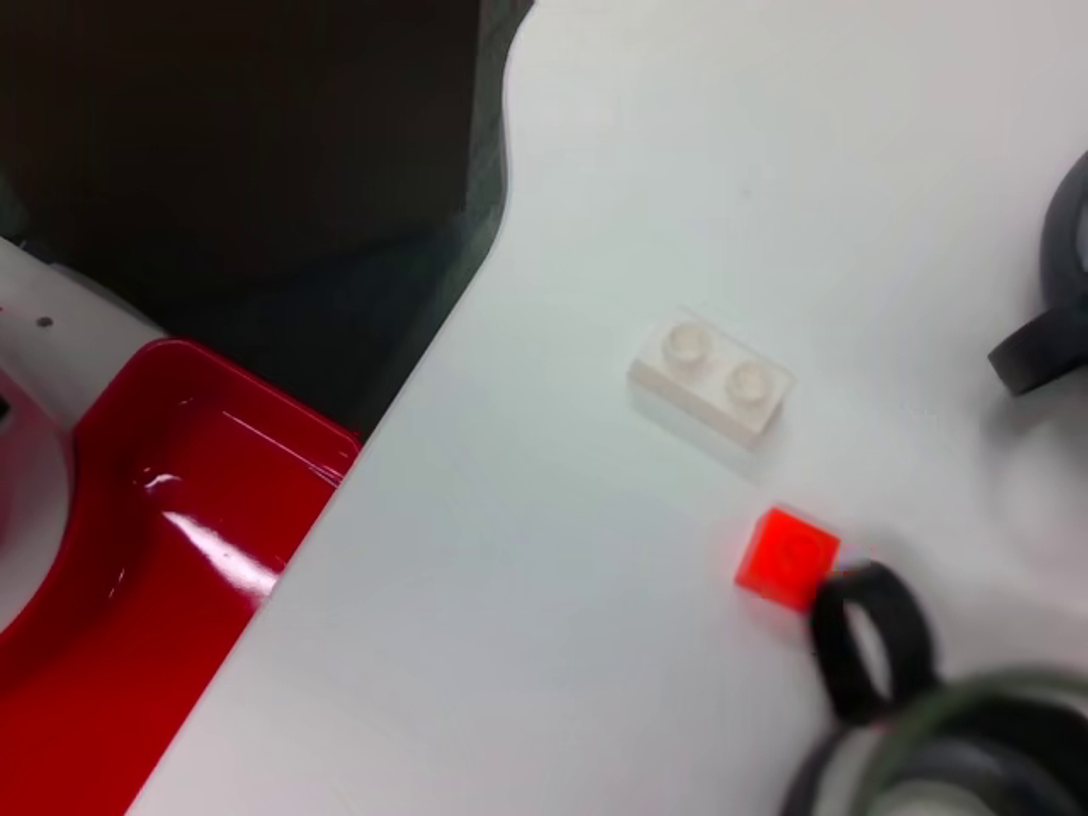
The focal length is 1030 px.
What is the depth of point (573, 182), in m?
0.241
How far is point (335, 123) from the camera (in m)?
0.805
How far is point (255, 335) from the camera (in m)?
1.006
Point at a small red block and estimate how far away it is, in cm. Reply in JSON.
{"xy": [782, 555], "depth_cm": 20.9}
